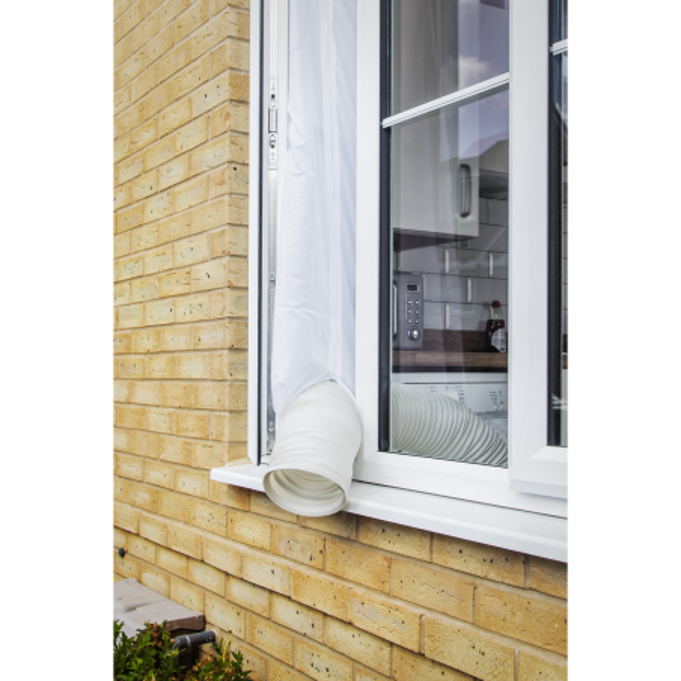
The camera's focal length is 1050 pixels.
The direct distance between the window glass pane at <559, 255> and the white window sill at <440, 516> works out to 0.56 m.
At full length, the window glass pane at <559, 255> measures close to 0.71 m.
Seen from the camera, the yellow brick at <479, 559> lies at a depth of 2.02 m.
